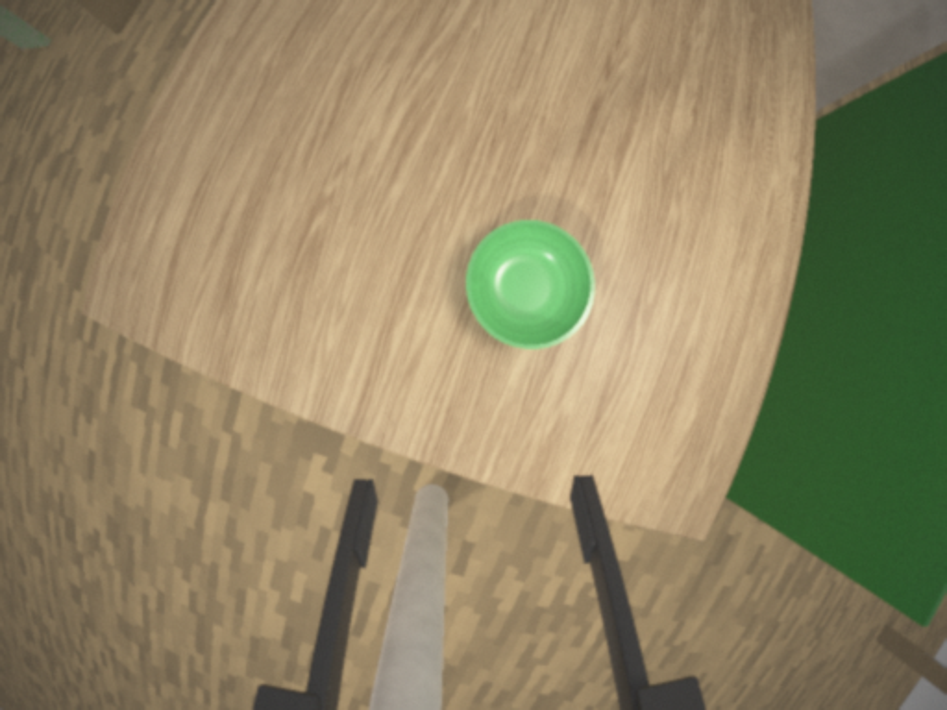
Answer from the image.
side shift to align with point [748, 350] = right 24.5 centimetres
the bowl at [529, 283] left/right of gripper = right
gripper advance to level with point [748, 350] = 18.5 centimetres
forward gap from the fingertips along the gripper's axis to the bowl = 19.9 centimetres
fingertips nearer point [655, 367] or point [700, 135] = point [655, 367]
